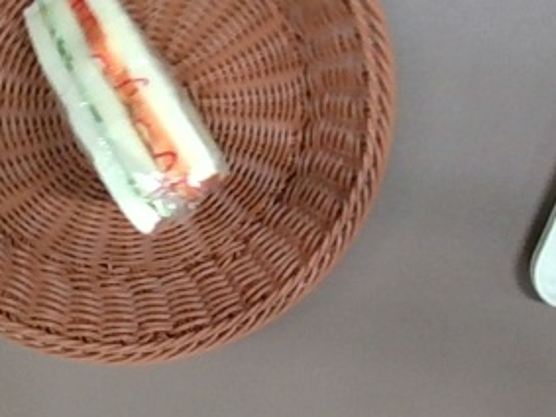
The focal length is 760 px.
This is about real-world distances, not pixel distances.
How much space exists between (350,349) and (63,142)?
254 mm

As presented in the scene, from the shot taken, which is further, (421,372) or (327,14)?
(421,372)

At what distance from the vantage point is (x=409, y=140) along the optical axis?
20.10 inches

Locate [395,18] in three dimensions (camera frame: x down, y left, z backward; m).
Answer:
(-0.117, -0.071, -0.479)

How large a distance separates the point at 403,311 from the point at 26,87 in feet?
0.994

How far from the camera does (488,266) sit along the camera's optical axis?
0.559 m

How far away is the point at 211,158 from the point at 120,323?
0.522ft

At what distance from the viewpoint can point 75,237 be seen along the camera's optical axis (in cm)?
46.2

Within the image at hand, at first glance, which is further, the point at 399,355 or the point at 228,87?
the point at 399,355

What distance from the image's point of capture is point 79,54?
37.8cm

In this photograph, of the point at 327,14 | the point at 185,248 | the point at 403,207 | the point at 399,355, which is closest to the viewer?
the point at 327,14

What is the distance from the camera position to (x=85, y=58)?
376 millimetres

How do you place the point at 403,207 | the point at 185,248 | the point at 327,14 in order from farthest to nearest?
the point at 403,207 > the point at 185,248 > the point at 327,14

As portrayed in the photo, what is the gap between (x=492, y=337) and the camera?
58.2 cm

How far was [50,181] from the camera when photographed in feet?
1.461

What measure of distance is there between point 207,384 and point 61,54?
0.263 metres

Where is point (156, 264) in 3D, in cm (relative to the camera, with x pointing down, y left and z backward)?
(3.5, 7.8, -48.0)

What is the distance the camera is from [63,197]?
44.9 cm

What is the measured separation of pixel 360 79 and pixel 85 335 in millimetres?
219

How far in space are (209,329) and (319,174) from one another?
4.53 inches

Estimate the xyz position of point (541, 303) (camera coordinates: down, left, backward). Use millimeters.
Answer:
(69, -189, -582)

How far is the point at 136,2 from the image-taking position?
0.418 m

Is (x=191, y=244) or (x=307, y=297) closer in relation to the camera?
(x=191, y=244)
